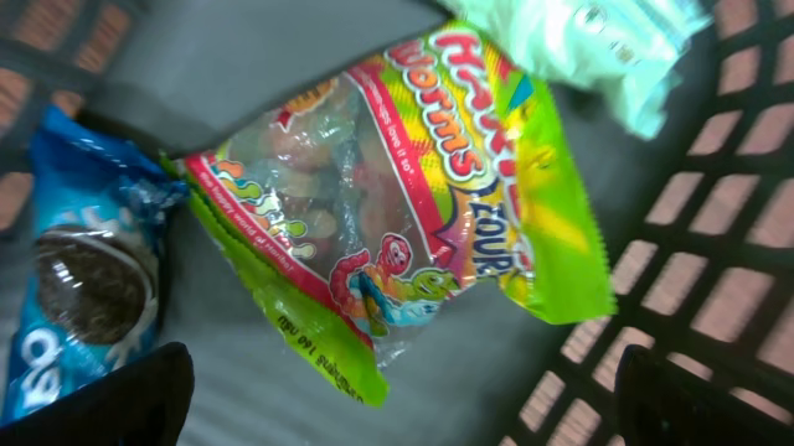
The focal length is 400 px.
the blue packet target offset from fingertips (centimeters; use signs: + is left and down and forward):
(+11, -2, +7)
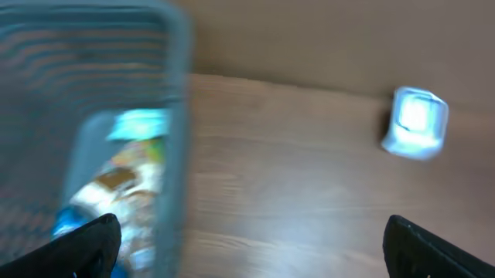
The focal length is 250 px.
the grey basket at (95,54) target offset from fingertips (centimeters; use signs: + is left and down and forward):
(+25, -2, +36)
